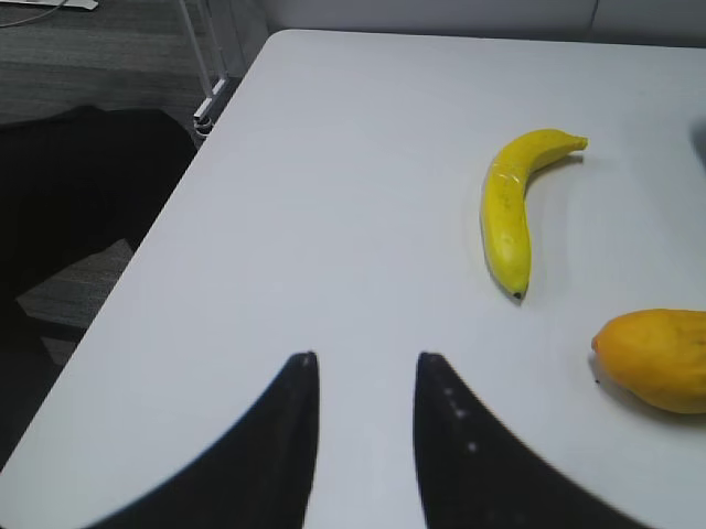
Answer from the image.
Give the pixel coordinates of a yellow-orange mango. (656,357)
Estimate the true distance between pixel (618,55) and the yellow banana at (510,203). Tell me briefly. As the crow flies, pixel (618,55) to the yellow banana at (510,203) is 26.0 centimetres.
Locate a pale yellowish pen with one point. I'd need a view that shows the pale yellowish pen, and this one doesn't.
